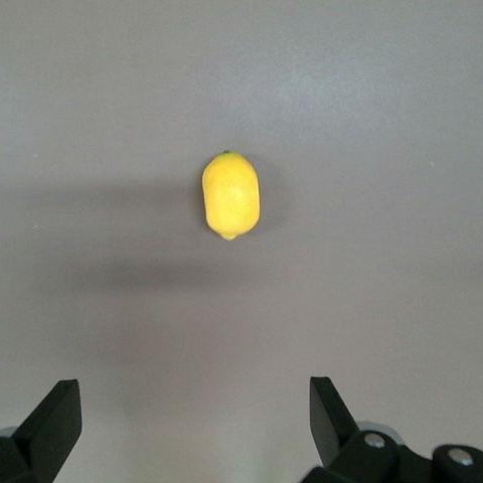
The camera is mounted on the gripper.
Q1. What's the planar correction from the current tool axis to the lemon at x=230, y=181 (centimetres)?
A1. Right by 2.3 cm, then up by 9.4 cm

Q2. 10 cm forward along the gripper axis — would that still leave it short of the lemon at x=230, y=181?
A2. Yes

